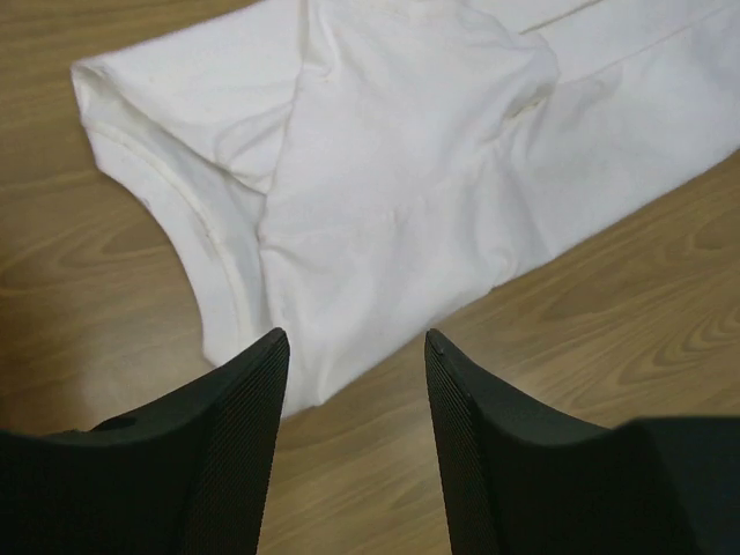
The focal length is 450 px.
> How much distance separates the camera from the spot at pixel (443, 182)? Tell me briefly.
Roughly 310 mm from the viewpoint.
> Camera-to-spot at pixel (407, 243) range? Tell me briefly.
That's 302 mm.
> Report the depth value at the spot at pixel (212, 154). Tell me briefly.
Approximately 283 mm.
